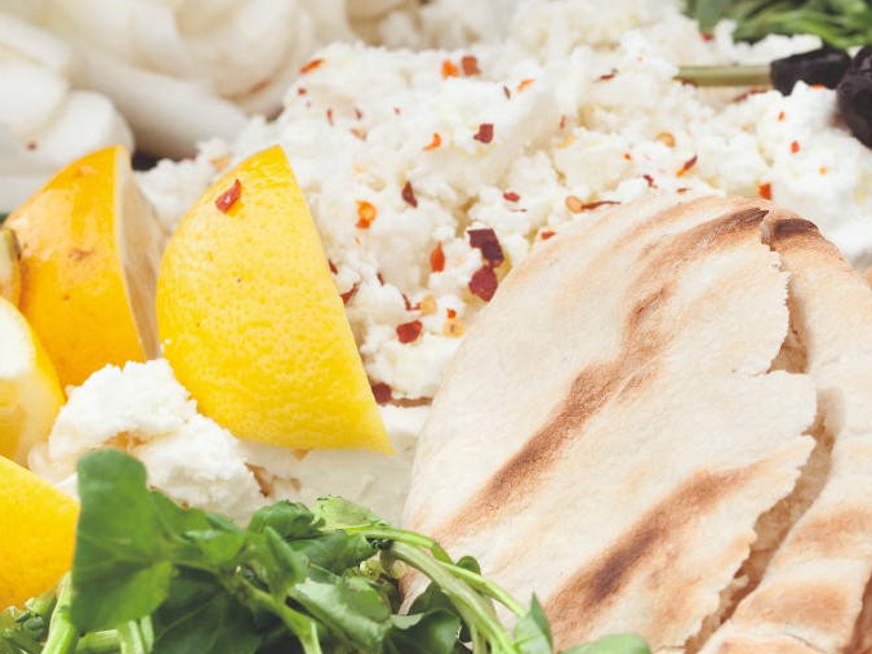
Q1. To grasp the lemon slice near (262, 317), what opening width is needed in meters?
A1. 0.038

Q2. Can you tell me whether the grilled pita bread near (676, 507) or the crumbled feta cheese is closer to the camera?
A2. grilled pita bread

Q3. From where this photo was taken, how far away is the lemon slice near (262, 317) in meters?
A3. 0.622

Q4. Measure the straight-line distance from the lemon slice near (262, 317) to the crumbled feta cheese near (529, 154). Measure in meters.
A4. 0.096

